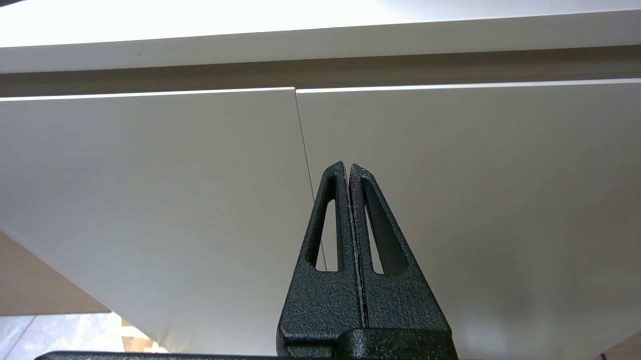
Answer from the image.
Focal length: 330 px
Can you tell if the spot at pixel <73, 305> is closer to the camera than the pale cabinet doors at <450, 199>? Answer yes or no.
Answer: No.
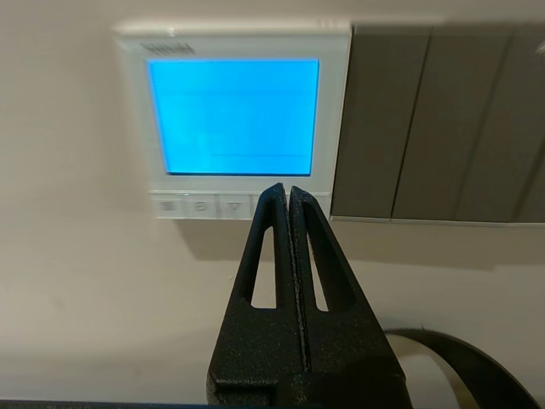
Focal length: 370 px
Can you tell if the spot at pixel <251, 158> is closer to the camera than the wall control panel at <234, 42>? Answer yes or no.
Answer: No.
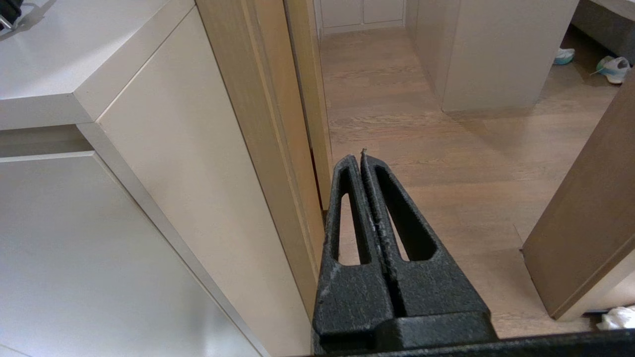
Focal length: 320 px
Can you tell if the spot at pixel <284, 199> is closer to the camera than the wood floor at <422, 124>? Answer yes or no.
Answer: Yes.
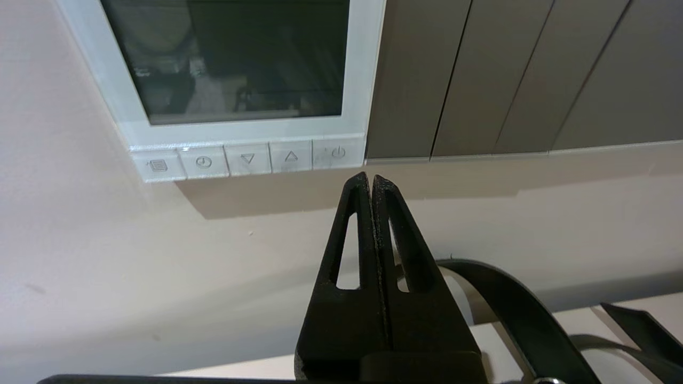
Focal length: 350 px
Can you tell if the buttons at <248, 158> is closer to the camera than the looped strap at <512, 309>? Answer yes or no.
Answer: Yes.
